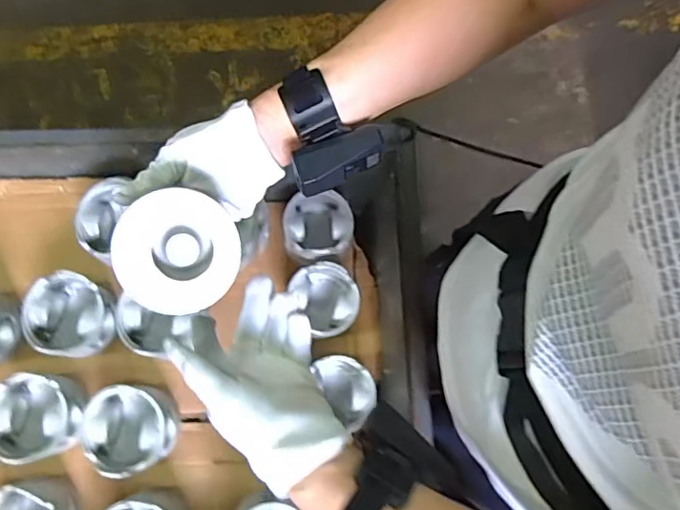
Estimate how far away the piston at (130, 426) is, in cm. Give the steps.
Endpoints: (80, 431), (178, 431)
True span ≈ 11.2 cm
Span in the image = 178 − 80 = 98 px
Focal length ≈ 540 px
Depth = focal length × true span ÷ span in the image = 540 × 11.2 ÷ 98 = 61.7 cm
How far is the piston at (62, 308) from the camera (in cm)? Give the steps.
Endpoints: (21, 314), (113, 314)
True span ≈ 11.0 cm
Span in the image = 113 − 21 = 92 px
Depth = focal length × true span ÷ span in the image = 540 × 11.0 ÷ 92 = 64.6 cm
